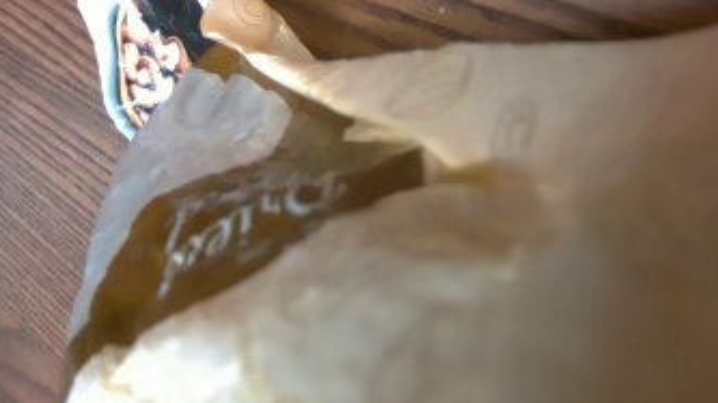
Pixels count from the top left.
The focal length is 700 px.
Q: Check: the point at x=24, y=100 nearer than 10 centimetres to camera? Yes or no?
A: No
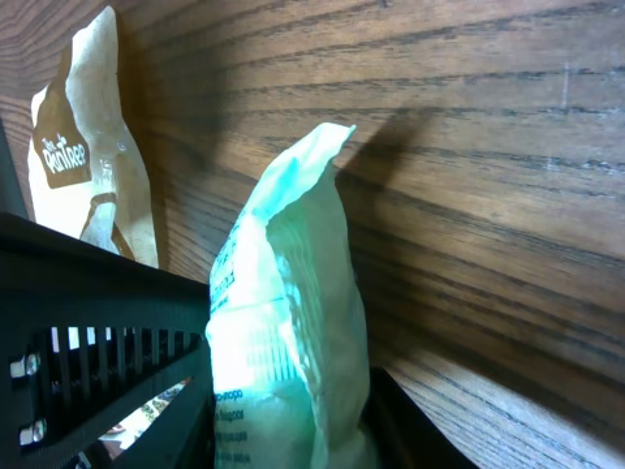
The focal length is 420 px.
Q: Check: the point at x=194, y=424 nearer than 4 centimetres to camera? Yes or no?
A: No
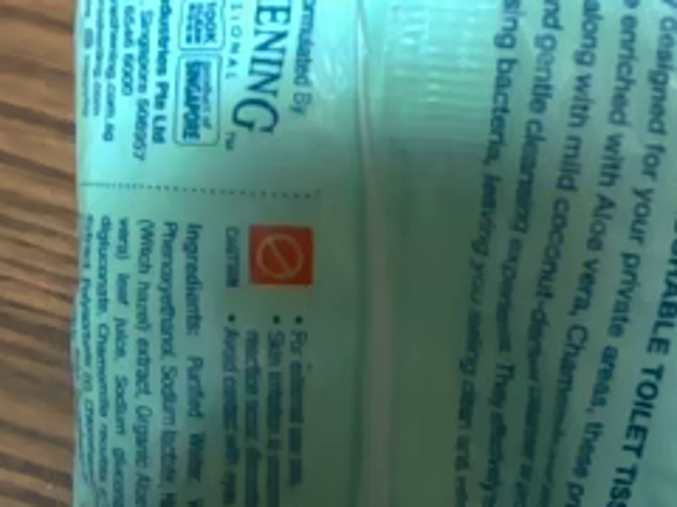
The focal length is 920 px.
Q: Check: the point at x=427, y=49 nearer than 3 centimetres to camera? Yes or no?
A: No
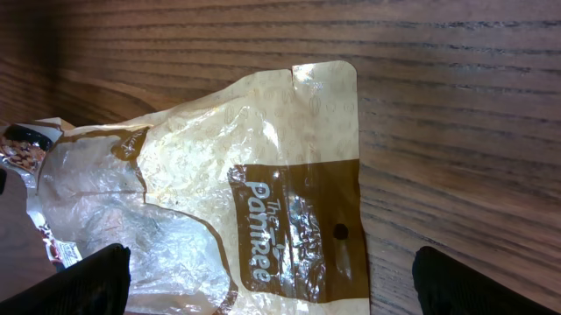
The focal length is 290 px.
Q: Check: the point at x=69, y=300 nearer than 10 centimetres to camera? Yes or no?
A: Yes
